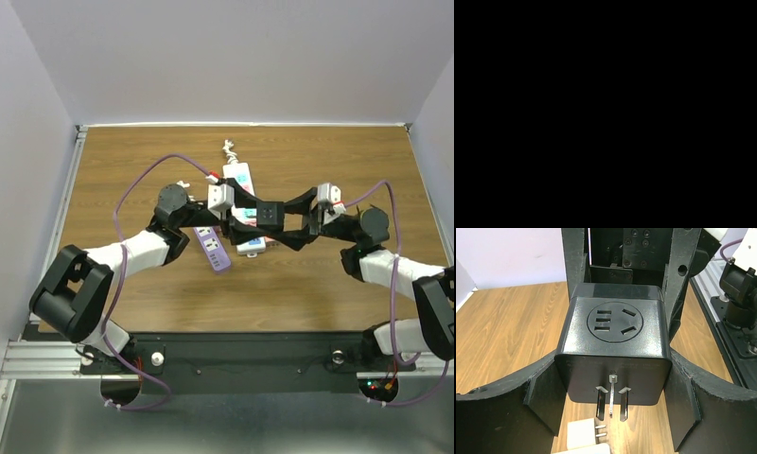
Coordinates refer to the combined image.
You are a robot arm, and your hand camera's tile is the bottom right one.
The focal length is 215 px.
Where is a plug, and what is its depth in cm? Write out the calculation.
Position in the image: (614, 328)
Edges: (557, 351), (670, 353)
Apparent span = √((670 - 557)² + (353 - 351)²) = 113 px
Real span ≈ 5.7 cm
Depth = focal length · real span / apparent span = 215 · 5.7 / 113 = 10.8 cm
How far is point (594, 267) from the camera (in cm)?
20.1
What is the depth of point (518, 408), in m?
0.074
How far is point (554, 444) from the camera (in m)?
0.335
